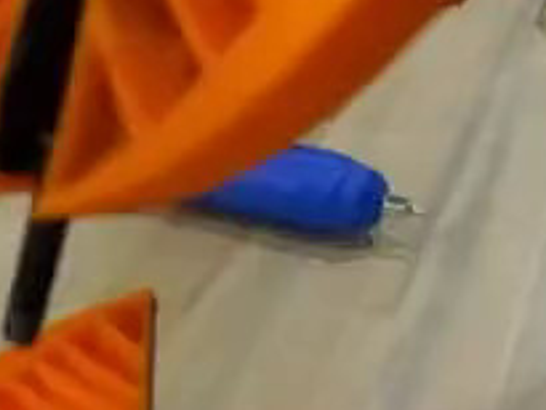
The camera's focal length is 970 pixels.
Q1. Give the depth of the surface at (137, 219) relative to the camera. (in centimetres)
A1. 53.7 centimetres

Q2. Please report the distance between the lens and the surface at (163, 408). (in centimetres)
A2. 40.8 centimetres

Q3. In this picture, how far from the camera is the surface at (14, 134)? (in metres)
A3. 0.125 metres

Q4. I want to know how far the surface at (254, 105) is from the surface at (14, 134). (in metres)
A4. 0.038 metres

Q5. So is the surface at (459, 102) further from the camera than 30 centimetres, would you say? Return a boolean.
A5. true

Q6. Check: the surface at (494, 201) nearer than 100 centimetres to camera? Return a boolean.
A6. true

